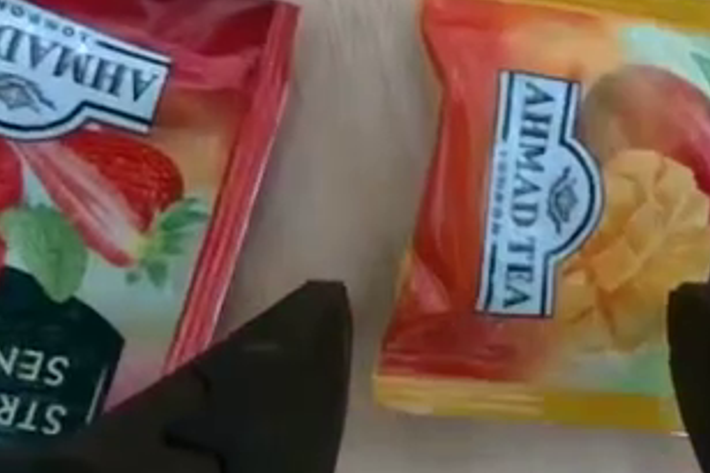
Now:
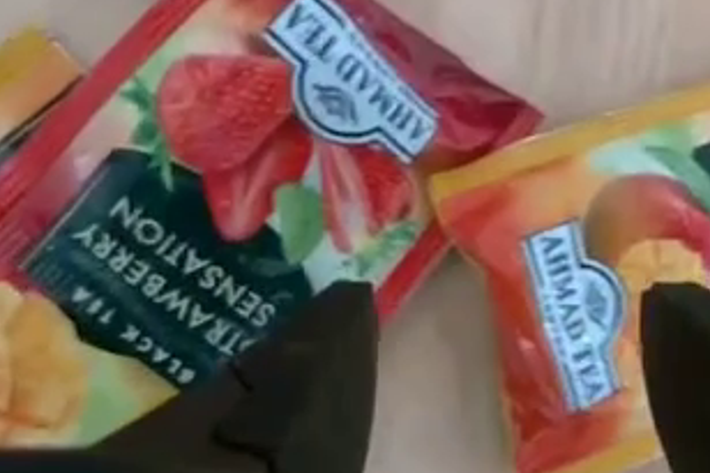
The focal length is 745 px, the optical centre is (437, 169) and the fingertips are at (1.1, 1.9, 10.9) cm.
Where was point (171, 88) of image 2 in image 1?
out of view
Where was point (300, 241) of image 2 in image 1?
[59, 271]
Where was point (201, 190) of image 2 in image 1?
out of view
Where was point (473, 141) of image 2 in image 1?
[224, 72]
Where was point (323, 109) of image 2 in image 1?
[2, 106]
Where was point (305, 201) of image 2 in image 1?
[41, 223]
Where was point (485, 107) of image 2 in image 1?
[223, 24]
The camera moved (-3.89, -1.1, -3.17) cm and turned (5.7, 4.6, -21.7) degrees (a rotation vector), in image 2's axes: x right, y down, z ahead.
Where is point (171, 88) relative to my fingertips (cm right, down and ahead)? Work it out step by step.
Same point in image 1: out of view, so can't triangulate
Depth by eye ≈ 12.0 cm
Right of the camera = (x − centre x) × depth / focal length = (171 − 437) × 12.0 / 745 = -4.3 cm
Down from the camera = (y − centre y) × depth / focal length = (88 − 169) × 12.0 / 745 = -1.3 cm
Offset = (right, down, depth) − fingertips = (-4.3, -1.3, 12.0) − (1.1, 1.9, 10.9) = (-5.4, -3.2, 1.1) cm
Between the fingers? no
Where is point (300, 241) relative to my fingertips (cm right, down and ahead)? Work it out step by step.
Same point in image 1: (59, 271)
Lens distortion: small
With the camera's turn undone = (59, 271) rotated by (-5.7, -4.6, 21.7) degrees = (-48, 184)
Disparity in x = -48 − 300 = -348 px
Pixels from centre = -48 − 437 = -485 px
Depth = (focal length × move right − pixels from centre × move ahead) / disparity = (745 × (-3.89) − (-485) × (-3.17)) / (-348) = (-2898.05 − 1537.45) / (-348) = -4435.5 / (-348) = 12.7 cm
Right of the camera = (x − centre x) × depth / focal length = (300 − 437) × 12.7 / 745 = -2.3 cm
Down from the camera = (y − centre y) × depth / focal length = (241 − 169) × 12.7 / 745 = 1.2 cm
Offset = (right, down, depth) − fingertips = (-2.3, 1.2, 12.7) − (1.1, 1.9, 10.9) = (-3.4, -0.7, 1.8) cm
Between the fingers? no
